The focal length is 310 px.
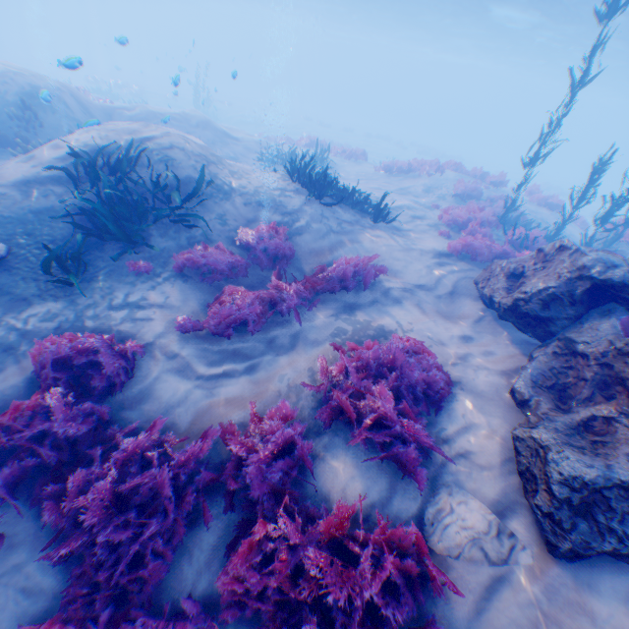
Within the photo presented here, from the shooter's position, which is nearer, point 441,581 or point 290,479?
point 441,581

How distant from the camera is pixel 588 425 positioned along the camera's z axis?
381 centimetres

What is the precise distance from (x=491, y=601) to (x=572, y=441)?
1866mm

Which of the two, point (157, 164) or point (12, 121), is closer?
point (157, 164)

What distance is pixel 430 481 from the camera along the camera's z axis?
396cm

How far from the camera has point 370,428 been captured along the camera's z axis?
4449mm

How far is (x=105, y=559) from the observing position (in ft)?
10.9

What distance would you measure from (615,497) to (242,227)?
25.0ft

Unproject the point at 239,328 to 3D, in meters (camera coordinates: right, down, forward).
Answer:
(-1.38, 0.26, 5.77)

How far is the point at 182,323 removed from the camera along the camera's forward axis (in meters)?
5.28

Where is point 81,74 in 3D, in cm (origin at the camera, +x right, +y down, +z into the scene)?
(-2790, -2872, 3759)

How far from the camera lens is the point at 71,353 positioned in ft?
14.3

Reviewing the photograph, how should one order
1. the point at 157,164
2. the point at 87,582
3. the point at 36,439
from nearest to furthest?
the point at 87,582 < the point at 36,439 < the point at 157,164

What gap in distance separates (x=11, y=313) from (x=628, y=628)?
8388 millimetres

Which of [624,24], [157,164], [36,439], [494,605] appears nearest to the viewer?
[494,605]

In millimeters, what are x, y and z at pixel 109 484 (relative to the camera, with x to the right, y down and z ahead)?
(-2348, 1943, 3604)

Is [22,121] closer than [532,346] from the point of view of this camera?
No

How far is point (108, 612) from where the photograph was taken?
3.19 m

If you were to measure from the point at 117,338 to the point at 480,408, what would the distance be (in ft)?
18.6

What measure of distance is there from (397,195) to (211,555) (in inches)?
589

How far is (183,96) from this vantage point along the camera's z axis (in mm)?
39531

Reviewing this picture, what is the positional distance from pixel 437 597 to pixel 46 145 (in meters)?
11.6

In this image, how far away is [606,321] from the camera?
15.4 feet
